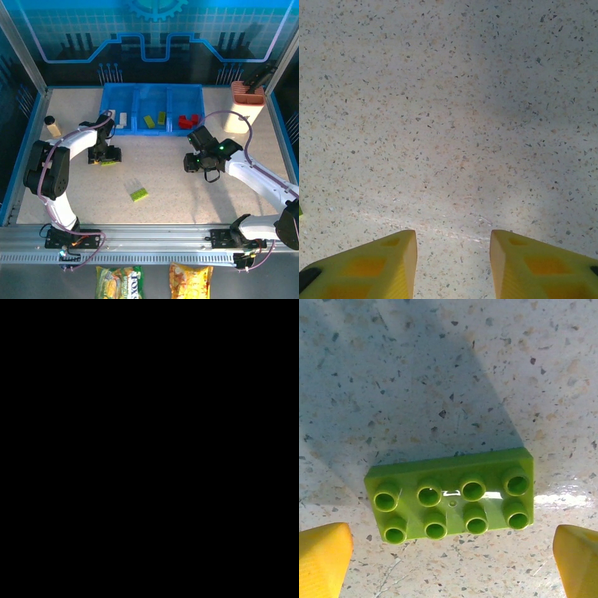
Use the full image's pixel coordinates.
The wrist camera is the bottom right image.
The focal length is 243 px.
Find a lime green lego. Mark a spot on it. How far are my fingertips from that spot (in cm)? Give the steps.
Where the fingertips would meet: at (451, 537), depth ≈ 9.3 cm
Lime green lego: at (450, 497), depth ≈ 9.2 cm
Forward = object depth - fingertip depth = 9.2 - 9.3 = -0.1 cm
Right of the fingertips ≈ 0.0 cm
Down from the fingertips ≈ -1.6 cm
Distance = sqrt(forward^2 + right^2 + down^2) = sqrt((-0.1)^2 + 0.0^2 + (-1.6)^2) = 1.6 cm
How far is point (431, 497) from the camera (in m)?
0.09
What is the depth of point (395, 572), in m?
0.12
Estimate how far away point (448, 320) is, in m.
0.08
